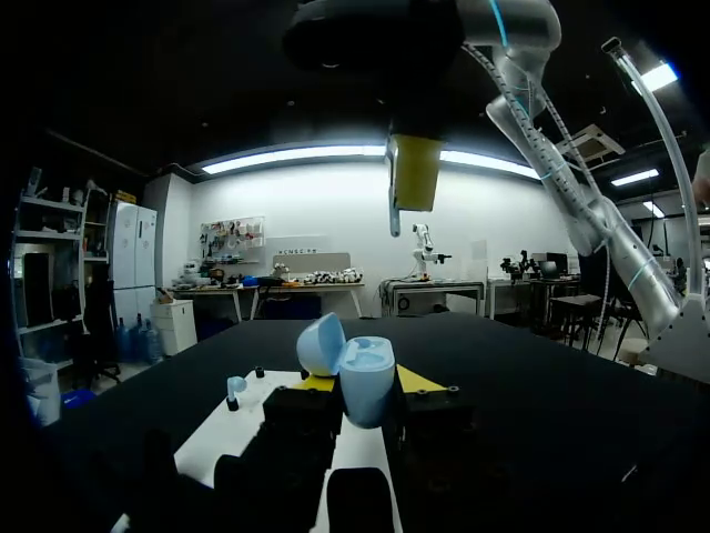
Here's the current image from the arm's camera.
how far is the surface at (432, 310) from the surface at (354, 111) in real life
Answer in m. Around 2.954 m.
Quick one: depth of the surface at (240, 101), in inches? The depth is 82.4 in.
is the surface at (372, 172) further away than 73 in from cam yes
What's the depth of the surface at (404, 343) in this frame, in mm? I'd say 422 mm.
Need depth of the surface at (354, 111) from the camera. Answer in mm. Its depth is about 2628 mm.
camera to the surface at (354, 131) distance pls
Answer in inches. Looks like 107.1 in.
